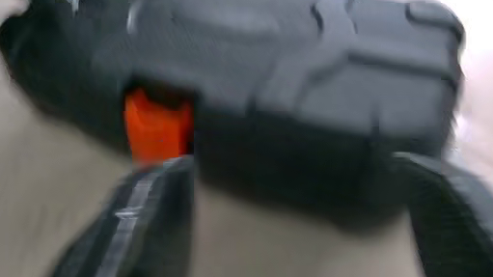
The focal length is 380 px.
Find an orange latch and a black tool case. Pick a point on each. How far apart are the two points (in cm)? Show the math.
Orange latch: at (160, 130), depth: about 15.4 cm
Black tool case: at (310, 82), depth: about 15.4 cm
Difference in the image plane: about 6.3 cm
Depth difference = 15.4 - 15.4 = 0.0 cm
Distance = sqrt(difference in the image plane^2 + depth difference^2) = sqrt(6.3^2 + 0.0^2) = 6.3 cm
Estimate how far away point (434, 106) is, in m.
0.147
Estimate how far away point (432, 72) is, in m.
0.159
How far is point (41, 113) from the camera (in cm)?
22.4
